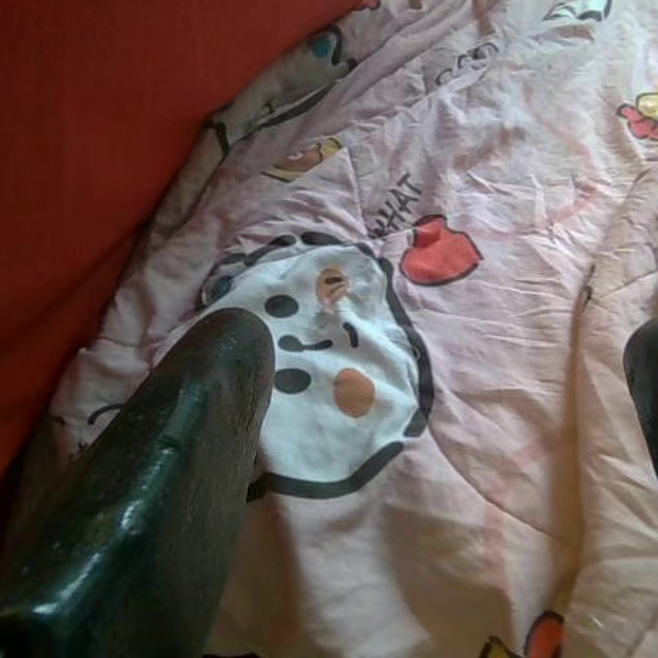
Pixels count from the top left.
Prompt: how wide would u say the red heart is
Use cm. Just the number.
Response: 4.6

